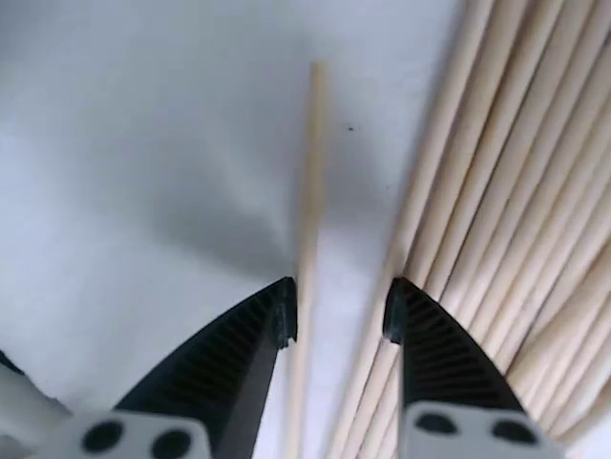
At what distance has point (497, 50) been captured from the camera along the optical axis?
4.73 inches

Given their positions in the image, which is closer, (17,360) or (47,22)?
(47,22)

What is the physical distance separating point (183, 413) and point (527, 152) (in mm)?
119

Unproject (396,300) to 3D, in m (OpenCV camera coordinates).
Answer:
(0.027, 0.022, 0.121)

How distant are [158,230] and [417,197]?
0.08 m

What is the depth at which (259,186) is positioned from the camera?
0.13 meters

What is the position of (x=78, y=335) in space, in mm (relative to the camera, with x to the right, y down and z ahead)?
(-77, 39, 151)

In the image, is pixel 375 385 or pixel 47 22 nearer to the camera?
pixel 47 22

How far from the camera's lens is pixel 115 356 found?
6.14 inches

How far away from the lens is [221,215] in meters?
0.13

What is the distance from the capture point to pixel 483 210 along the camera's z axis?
0.459 feet

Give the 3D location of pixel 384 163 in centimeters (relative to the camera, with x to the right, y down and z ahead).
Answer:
(2.6, -1.8, 13.4)

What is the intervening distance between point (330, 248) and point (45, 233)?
9.0cm

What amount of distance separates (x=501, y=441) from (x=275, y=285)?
7.1cm

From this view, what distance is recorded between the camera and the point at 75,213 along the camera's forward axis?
5.19 inches

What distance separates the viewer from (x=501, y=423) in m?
0.08

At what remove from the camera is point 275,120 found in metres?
0.12

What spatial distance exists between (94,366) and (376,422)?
0.362ft

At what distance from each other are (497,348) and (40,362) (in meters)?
0.17

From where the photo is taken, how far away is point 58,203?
0.428 ft

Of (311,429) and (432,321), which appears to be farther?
(311,429)
